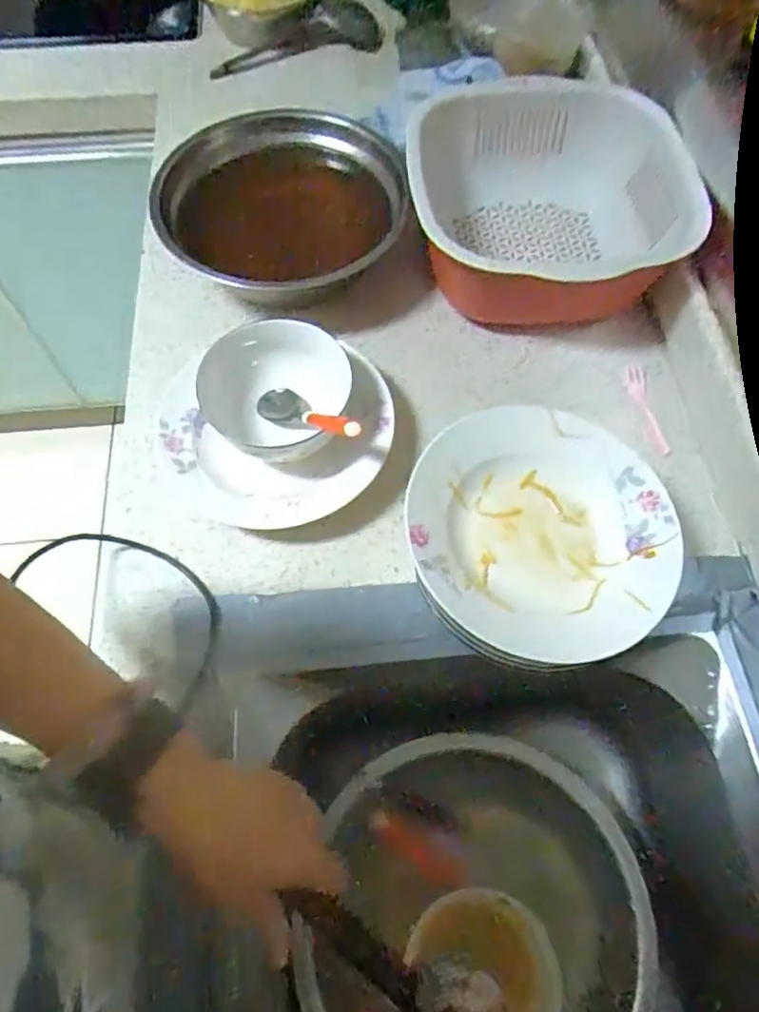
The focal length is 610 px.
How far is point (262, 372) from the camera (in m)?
0.50
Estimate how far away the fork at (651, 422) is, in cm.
57.3
